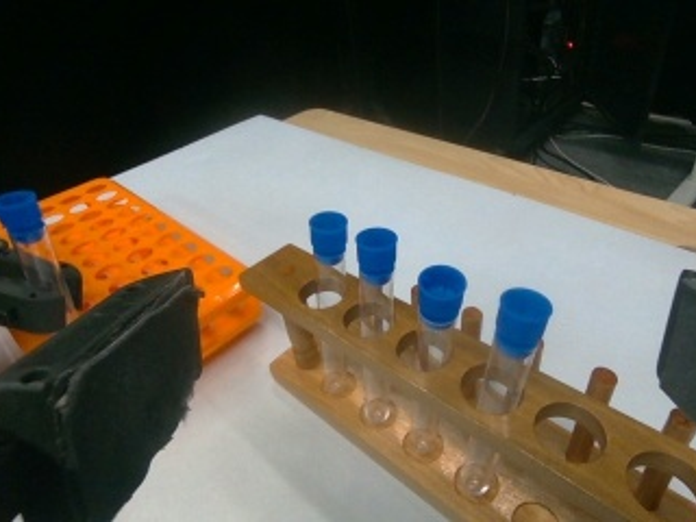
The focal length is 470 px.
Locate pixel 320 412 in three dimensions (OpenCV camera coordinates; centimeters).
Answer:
(-1.4, 8.4, 26.4)

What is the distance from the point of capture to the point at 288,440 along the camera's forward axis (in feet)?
0.858

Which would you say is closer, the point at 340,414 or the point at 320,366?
the point at 340,414

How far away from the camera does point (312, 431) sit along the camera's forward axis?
0.264m

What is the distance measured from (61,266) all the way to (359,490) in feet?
0.617

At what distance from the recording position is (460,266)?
0.359m

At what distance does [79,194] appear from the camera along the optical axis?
0.428 metres

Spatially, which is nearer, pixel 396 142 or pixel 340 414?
pixel 340 414

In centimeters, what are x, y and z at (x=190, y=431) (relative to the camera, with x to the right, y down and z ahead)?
(-8.9, 9.7, 27.5)

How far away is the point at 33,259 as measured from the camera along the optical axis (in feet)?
0.735

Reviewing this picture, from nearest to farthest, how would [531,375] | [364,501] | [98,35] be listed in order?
[531,375] < [364,501] < [98,35]

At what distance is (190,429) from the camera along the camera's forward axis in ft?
0.907

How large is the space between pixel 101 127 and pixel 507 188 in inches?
36.72

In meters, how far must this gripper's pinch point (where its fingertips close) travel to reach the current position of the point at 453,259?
0.263

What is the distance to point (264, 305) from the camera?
13.82 inches

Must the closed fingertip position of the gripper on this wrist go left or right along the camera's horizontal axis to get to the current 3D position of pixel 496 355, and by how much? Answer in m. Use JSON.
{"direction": "right", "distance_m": 0.034}

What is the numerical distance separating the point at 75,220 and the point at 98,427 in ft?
1.253

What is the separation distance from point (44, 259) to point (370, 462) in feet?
0.607

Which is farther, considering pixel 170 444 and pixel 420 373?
pixel 170 444

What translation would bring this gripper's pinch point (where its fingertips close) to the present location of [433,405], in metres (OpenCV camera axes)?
(0.015, 0.047, 0.061)

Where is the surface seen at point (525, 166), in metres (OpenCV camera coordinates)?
(0.197, -0.105, 0.510)

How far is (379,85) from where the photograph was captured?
1646 mm

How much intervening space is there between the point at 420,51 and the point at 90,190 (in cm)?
132.0

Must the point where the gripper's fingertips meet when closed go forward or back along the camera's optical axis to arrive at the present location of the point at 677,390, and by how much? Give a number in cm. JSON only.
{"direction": "back", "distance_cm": 3.3}

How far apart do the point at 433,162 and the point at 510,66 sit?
3.684ft

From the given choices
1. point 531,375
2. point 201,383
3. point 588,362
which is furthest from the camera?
point 201,383

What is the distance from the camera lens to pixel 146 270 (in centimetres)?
32.7
